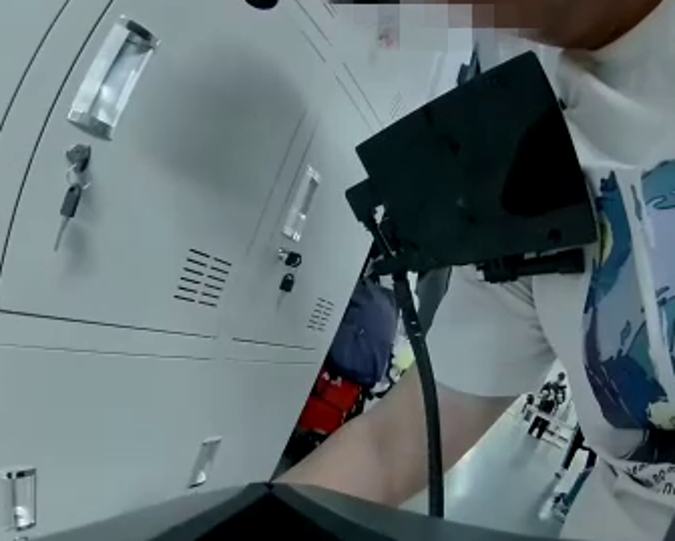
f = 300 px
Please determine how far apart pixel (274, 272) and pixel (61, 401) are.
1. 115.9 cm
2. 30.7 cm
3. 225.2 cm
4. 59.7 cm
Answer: 2.
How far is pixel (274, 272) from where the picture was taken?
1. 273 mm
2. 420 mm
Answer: 2.
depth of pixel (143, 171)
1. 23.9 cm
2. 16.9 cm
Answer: 1.
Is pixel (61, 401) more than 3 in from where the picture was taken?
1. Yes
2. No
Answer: 1.
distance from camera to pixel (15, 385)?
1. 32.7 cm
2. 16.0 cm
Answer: 2.
